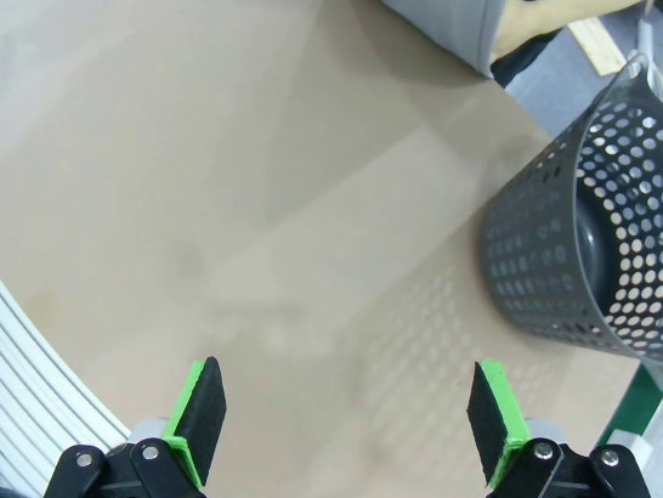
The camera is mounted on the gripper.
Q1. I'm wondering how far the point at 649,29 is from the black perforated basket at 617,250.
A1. 248.2 cm.

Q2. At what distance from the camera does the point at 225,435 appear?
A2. 40.0 cm.

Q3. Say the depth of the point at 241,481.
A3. 39.4 cm.

